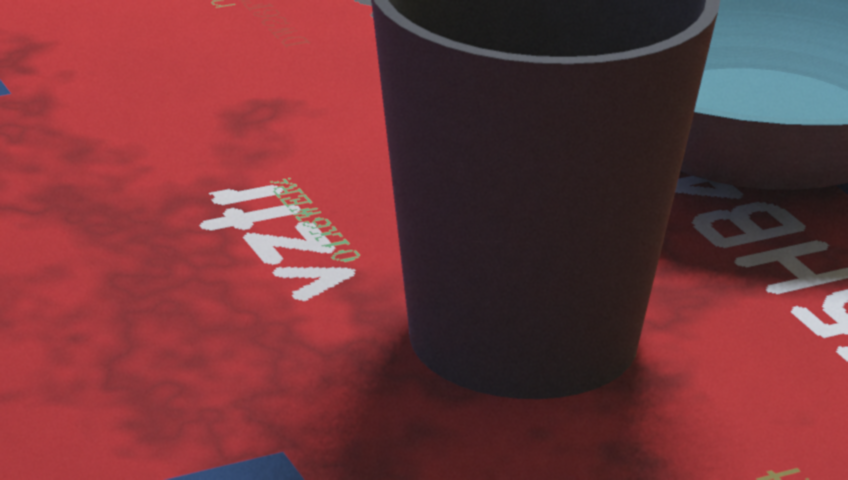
Compared with the spot at <763, 79>, is the cup at pixel <535, 178> closer to the camera?
=> yes
Compared with the spot at <236, 77>, is the spot at <594, 53> closer to the camera?
=> yes
I'd like the distance from the camera to the spot at <511, 378>. Roughly is fine.
=> Maybe 59cm.
